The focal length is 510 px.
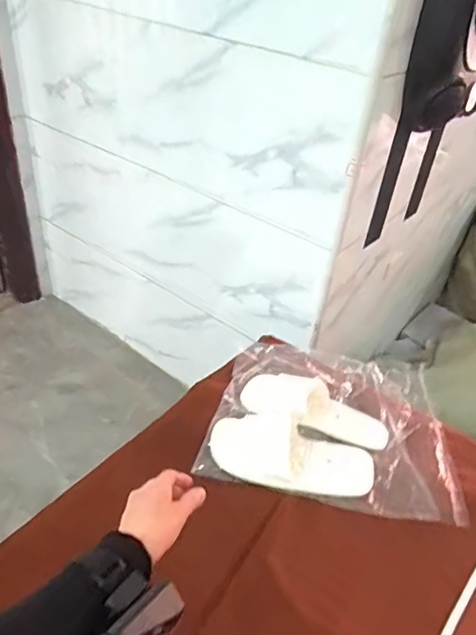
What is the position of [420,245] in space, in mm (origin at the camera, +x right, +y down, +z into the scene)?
(662, -259, 1842)

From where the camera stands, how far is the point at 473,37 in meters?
1.04

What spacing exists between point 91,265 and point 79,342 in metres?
0.33

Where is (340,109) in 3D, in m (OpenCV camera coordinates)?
(0.222, -0.450, 1.097)

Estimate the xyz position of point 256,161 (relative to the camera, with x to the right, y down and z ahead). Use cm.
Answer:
(4.9, -40.6, 132.1)

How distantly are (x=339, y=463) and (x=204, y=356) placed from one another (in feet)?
3.59

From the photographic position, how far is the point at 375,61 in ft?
3.32

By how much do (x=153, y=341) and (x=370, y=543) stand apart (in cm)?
134.4

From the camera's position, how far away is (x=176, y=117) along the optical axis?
1.41 metres

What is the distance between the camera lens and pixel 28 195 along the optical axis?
6.536 ft

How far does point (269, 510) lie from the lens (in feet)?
2.22

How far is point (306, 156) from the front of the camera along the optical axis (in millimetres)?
1222

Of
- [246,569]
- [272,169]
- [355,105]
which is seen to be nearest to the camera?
[246,569]

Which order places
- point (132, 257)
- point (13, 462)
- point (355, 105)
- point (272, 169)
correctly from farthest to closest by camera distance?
point (132, 257) → point (13, 462) → point (272, 169) → point (355, 105)

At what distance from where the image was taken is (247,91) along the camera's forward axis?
48.61 inches

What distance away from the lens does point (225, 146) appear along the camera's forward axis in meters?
1.40

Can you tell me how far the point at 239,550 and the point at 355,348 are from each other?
1.17 meters

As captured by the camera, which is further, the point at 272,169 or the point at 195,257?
the point at 195,257

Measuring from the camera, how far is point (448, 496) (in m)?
0.72

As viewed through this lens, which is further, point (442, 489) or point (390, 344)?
point (390, 344)

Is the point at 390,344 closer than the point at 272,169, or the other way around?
the point at 272,169

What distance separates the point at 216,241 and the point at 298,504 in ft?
3.57

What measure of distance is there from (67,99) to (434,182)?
3.969ft
